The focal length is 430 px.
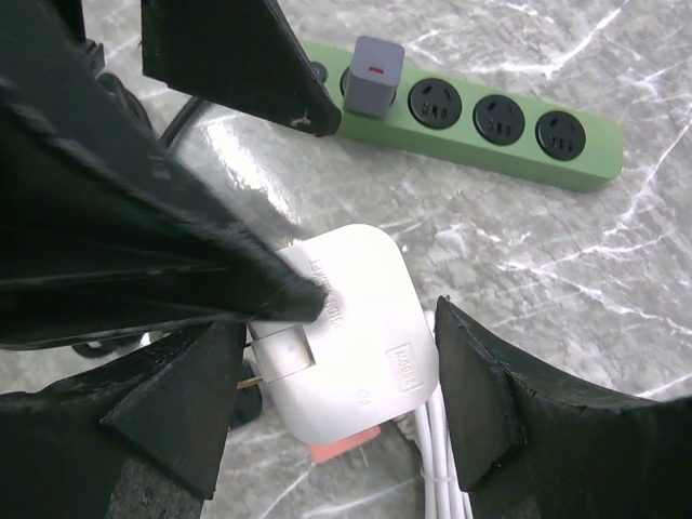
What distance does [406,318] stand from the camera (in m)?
0.138

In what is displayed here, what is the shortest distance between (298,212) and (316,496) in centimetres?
17.5

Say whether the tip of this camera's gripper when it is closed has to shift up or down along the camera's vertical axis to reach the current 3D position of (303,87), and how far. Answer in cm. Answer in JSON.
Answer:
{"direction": "up", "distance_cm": 8.4}

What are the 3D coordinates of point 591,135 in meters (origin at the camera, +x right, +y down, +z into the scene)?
(0.164, -0.083, 0.290)

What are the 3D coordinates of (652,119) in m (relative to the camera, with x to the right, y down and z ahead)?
(0.240, -0.110, 0.337)

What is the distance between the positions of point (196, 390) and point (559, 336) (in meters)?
0.263

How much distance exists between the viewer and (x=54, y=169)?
7.2cm

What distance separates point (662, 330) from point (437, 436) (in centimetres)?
19.8

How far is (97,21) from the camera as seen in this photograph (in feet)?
0.932

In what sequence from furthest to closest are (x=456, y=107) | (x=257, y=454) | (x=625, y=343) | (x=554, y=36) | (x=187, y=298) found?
(x=554, y=36) > (x=625, y=343) > (x=456, y=107) > (x=257, y=454) > (x=187, y=298)

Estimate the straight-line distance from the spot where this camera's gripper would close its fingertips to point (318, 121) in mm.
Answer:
80

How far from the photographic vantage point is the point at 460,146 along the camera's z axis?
28.1cm

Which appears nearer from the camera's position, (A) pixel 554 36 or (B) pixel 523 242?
(B) pixel 523 242

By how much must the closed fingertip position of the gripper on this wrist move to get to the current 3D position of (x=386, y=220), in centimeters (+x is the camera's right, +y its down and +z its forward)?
(2.7, -4.3, 13.9)

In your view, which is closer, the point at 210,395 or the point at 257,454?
the point at 210,395

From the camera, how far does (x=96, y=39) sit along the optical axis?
0.283 m

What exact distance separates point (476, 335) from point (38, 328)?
0.104 meters

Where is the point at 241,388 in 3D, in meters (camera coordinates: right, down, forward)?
(-0.063, 0.074, 0.237)

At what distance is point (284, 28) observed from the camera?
0.488 ft

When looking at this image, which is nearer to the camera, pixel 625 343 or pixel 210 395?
pixel 210 395

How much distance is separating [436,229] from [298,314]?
0.630 ft

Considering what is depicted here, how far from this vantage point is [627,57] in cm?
34.5

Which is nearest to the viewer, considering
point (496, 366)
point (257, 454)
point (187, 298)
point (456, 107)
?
point (496, 366)

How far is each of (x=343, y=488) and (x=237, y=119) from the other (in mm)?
245

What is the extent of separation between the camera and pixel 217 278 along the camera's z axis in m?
0.103

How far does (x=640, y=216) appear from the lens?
31.9 centimetres

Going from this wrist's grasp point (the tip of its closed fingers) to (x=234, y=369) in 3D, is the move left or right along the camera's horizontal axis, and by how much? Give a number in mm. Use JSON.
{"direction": "left", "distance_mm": 31}
